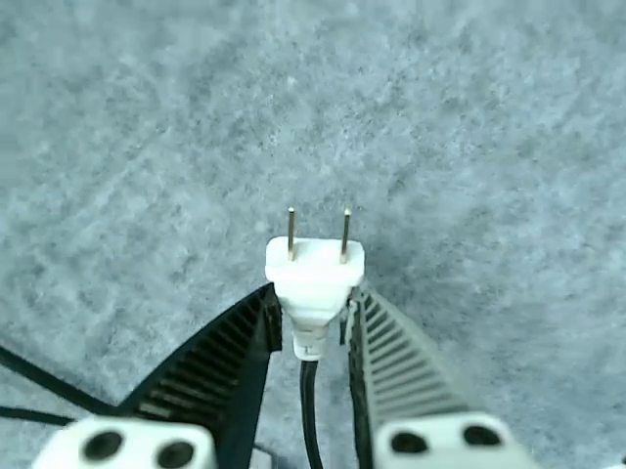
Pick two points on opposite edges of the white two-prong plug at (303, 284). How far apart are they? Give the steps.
Real span ≈ 2.2 cm
Opposite edges: (274, 284), (356, 285)
Span in the image = √((356 − 274)² + (285 − 284)²) = 82 px
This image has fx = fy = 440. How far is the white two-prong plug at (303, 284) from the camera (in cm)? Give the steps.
Distance from the camera = focal length × real span ÷ span in the image = 440 × 2.2 ÷ 82 = 11.8 cm
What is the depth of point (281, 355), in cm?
16.4
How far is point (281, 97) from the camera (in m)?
0.132
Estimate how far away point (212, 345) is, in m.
0.103
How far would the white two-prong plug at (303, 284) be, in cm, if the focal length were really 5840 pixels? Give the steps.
Distance from the camera = focal length × real span ÷ span in the image = 5840 × 2.2 ÷ 82 = 156.7 cm
